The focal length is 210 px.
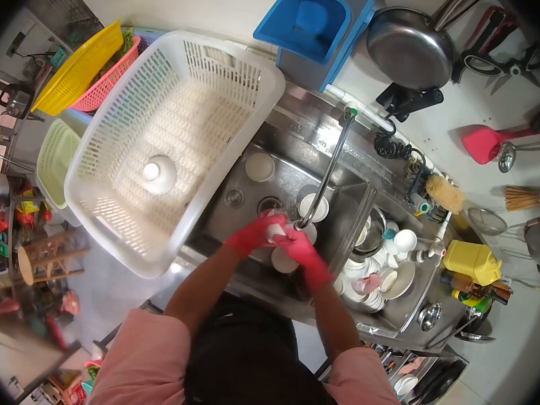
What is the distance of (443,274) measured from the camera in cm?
65.4

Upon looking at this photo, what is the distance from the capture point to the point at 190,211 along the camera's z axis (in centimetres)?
37.6

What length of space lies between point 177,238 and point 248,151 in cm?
56.5

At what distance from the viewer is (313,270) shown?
489mm

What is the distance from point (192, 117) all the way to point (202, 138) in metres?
0.081

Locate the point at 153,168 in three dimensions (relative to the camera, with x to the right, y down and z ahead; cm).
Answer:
(-31.0, -9.4, 48.5)

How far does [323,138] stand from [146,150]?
55.9 centimetres

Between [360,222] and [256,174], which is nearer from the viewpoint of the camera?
[360,222]

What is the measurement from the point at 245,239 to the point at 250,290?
7.81 inches

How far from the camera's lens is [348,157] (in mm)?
626

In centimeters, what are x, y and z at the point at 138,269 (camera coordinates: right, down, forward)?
(-27.8, 13.9, 35.7)

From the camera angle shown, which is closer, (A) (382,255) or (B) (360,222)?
(B) (360,222)

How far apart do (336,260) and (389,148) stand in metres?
0.374

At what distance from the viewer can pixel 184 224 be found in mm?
374

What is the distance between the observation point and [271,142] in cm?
84.2

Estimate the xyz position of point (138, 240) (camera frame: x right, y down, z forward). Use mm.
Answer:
(-341, 97, 454)

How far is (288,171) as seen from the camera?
2.843 ft

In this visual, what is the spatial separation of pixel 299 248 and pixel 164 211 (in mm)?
395

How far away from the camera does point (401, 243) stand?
0.757m

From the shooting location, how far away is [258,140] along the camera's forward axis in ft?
2.848
